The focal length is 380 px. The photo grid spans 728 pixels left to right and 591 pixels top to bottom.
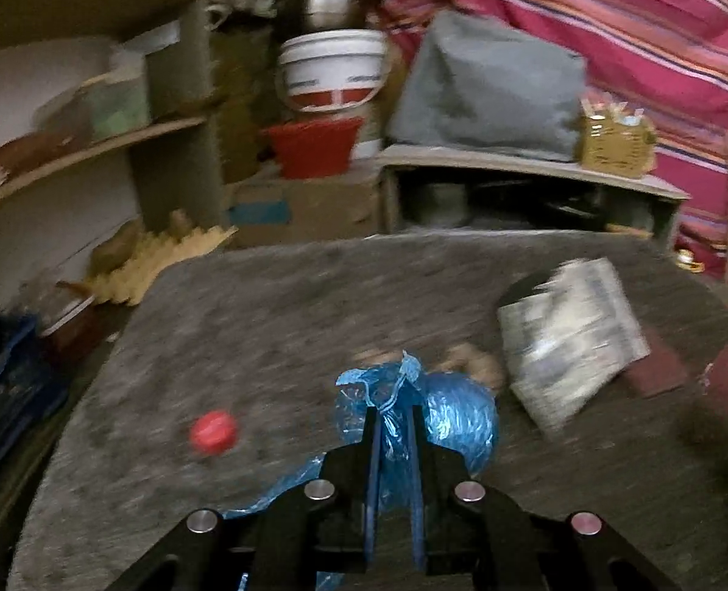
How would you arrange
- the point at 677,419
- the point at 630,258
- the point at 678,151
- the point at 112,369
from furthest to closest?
the point at 678,151 > the point at 630,258 > the point at 112,369 > the point at 677,419

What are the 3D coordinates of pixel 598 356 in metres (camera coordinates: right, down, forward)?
(0.162, 0.040, 0.222)

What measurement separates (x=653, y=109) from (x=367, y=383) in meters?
1.35

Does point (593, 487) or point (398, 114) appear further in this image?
point (398, 114)

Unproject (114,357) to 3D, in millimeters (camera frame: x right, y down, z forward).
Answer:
(-253, 56, 315)

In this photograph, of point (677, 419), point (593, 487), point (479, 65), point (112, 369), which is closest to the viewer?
point (593, 487)

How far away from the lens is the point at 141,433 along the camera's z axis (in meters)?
0.23

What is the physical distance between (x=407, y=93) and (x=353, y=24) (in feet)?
0.87

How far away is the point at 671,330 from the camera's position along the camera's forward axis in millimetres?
283

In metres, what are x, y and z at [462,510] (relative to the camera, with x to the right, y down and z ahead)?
(0.020, 0.044, 0.065)

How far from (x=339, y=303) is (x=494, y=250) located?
0.21 m

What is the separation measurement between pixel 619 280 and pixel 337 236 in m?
0.54

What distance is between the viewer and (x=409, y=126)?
94.5 cm

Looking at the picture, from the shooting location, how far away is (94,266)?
2.053ft

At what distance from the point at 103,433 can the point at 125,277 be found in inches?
19.48

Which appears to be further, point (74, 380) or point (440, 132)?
point (440, 132)

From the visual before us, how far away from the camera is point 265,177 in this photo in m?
0.85

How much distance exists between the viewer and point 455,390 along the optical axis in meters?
0.13

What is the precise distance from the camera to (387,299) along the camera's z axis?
0.37 m

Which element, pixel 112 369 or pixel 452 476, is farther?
pixel 112 369

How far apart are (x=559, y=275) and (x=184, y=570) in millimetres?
263

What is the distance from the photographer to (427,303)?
356 mm

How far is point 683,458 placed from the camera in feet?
0.54
